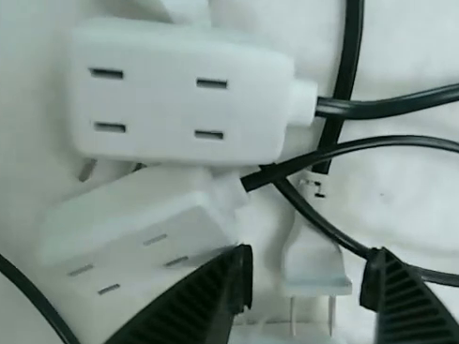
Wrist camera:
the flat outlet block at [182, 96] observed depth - 9 cm
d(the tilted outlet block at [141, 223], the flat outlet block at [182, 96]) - 3 cm
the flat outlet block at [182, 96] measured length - 6 cm
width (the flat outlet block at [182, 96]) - 3 cm
